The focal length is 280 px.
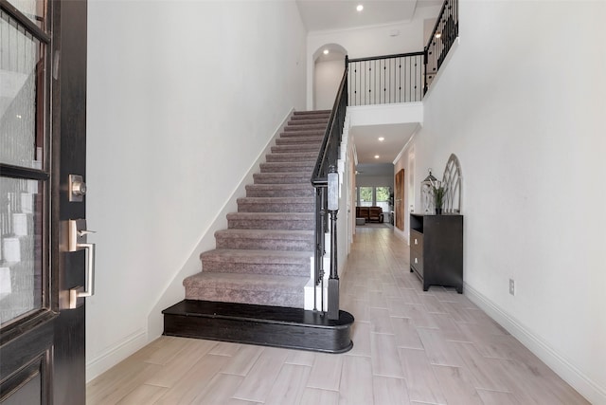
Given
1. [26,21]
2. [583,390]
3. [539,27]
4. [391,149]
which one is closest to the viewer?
[26,21]

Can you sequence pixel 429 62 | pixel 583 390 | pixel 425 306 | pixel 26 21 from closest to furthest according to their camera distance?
pixel 26 21, pixel 583 390, pixel 425 306, pixel 429 62

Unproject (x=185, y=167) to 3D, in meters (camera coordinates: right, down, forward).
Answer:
(-1.01, -0.30, 2.39)

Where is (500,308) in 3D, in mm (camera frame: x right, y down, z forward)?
(1633, 877, 2307)

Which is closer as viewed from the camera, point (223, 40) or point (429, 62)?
point (223, 40)

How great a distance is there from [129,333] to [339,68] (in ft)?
29.1

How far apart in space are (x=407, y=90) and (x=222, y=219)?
643cm

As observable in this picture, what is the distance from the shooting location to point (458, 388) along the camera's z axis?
150 cm

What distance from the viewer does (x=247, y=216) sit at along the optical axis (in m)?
3.14

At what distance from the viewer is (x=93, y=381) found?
60.7 inches

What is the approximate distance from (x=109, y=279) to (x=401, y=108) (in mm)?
5285

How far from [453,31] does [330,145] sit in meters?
2.56

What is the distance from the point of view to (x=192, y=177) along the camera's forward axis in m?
2.52

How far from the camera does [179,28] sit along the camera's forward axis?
89.5 inches

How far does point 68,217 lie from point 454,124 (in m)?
3.84

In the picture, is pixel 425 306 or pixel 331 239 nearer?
pixel 331 239

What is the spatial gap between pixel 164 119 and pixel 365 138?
5.15m

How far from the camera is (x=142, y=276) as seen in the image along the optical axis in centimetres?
191

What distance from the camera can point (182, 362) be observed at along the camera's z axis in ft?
5.72

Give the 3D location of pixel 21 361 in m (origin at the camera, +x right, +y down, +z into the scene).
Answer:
(-0.66, 0.37, 0.65)

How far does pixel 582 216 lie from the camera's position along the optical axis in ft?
4.84

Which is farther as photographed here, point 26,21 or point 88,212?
point 88,212

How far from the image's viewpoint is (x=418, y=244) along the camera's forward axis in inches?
138
